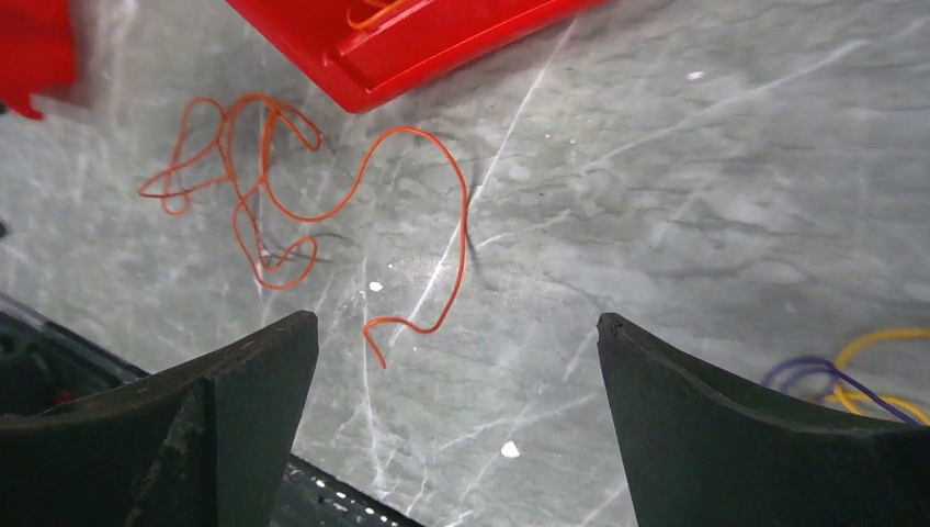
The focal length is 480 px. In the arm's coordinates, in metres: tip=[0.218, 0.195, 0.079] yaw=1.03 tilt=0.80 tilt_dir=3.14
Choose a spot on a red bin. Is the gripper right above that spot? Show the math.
Red bin: at (366, 63)
Spot straight below the gripper: (533, 275)
Offset right in the image: about -0.051 m
Offset up in the image: about 0.085 m
Image right, in the arm's axes = (cos(yaw), sin(yaw)) = (cos(1.03), sin(1.03)) = (0.515, 0.857)
Image up, in the arm's axes = (-sin(yaw), cos(yaw)) = (-0.857, 0.515)
Move = offset right * image right + offset up * image up = -0.051 * (0.515, 0.857) + 0.085 * (-0.857, 0.515) = (-0.099, 0.000) m
Goal = tip + move = (0.218, 0.195) + (-0.099, 0.000) = (0.119, 0.195) m
Length of the move = sqrt((-0.099)^2 + 0.000^2) = 0.099 m
Lined up (within 0.02 m)? 0.099 >= 0.02, so no
